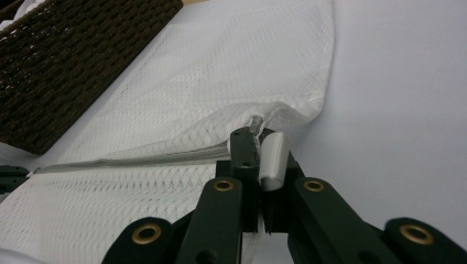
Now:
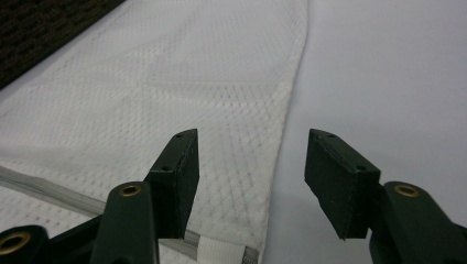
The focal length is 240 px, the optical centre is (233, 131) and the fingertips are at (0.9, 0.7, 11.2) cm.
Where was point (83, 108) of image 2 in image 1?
[142, 131]
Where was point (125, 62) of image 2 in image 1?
[170, 87]
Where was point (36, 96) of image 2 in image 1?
[104, 125]
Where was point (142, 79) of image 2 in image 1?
[188, 101]
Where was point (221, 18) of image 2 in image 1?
[251, 34]
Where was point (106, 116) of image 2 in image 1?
[162, 137]
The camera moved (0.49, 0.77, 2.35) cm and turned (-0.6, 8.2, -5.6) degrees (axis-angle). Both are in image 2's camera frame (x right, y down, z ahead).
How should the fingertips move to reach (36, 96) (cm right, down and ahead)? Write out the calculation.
Same point in image 1: (104, 125)
Lens distortion: small
With the camera's turn undone = (104, 125) rotated by (0.6, -8.2, 5.6) degrees = (57, 106)
Parallax in x = 57 − 36 = 21 px
Pixels from centre = 57 − 233 = -176 px
Depth = (focal length × move right − pixels from centre × move ahead) / parallax = (240 × 0.49 − (-176) × 2.35) / 21 = (117.6 − (-413.6)) / 21 = 531.2 / 21 = 25.3 cm
Right of the camera ≈ -20.9 cm
Down from the camera ≈ -3.8 cm
Offset = (right, down, depth) − fingertips = (-20.9, -3.8, 25.3) − (0.9, 0.7, 11.2) = (-21.8, -4.5, 14.1) cm
Would the fingertips close on that exact spot? no
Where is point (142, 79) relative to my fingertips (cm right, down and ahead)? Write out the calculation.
Same point in image 1: (188, 101)
Lens distortion: small
With the camera's turn undone = (188, 101) rotated by (0.6, -8.2, 5.6) degrees = (155, 91)
Parallax in x = 155 − 142 = 13 px
Pixels from centre = 155 − 233 = -78 px
Depth = (focal length × move right − pixels from centre × move ahead) / parallax = (240 × 0.49 − (-78) × 2.35) / 13 = (117.6 − (-183.3)) / 13 = 300.9 / 13 = 23.1 cm
Right of the camera = (x − centre x) × depth / focal length = (142 − 233) × 23.1 / 240 = -8.8 cm
Down from the camera = (y − centre y) × depth / focal length = (79 − 131) × 23.1 / 240 = -5.0 cm
Offset = (right, down, depth) − fingertips = (-8.8, -5.0, 23.1) − (0.9, 0.7, 11.2) = (-9.7, -5.7, 11.9) cm
Would the fingertips close on that exact spot? no
